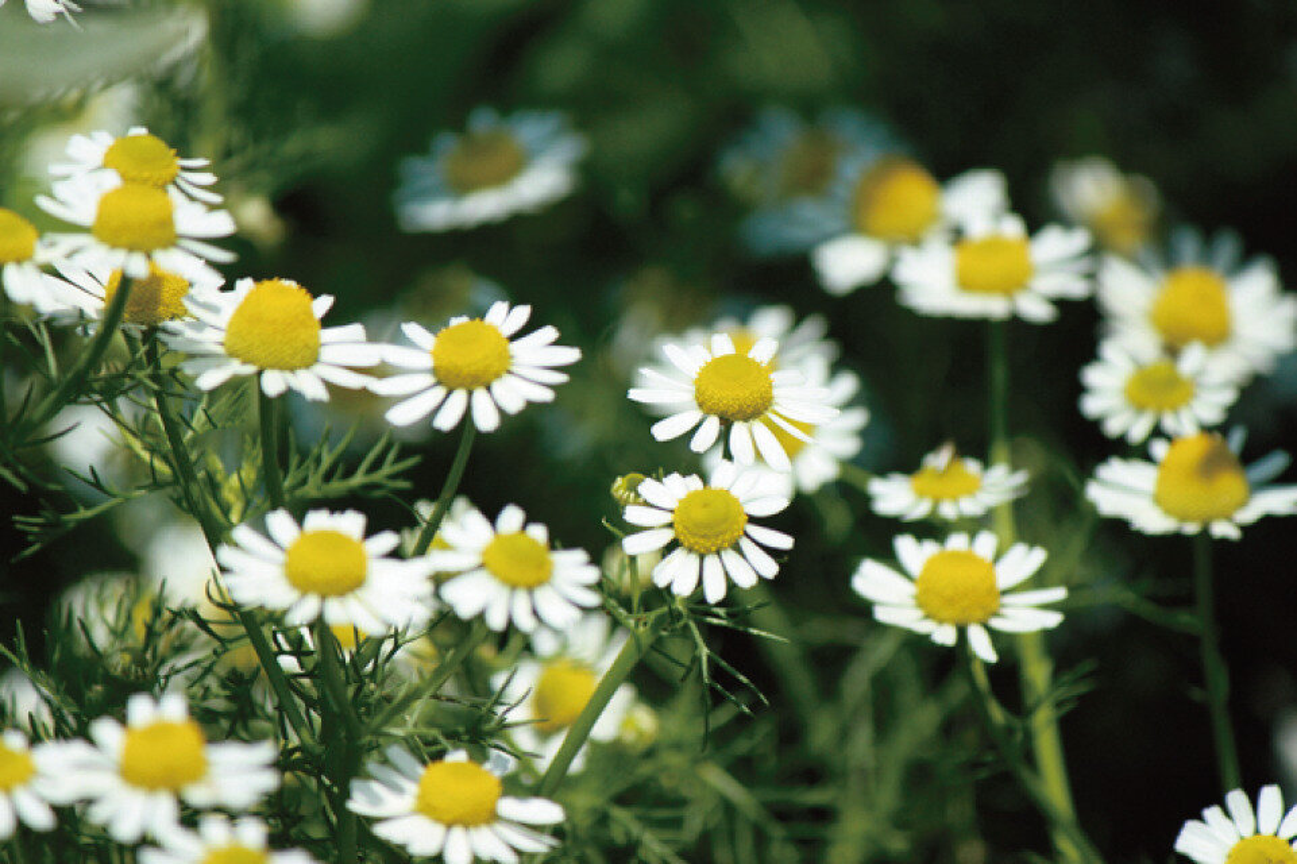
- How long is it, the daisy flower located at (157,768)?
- about 1.8 centimeters
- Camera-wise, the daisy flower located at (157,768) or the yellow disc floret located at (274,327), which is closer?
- the daisy flower
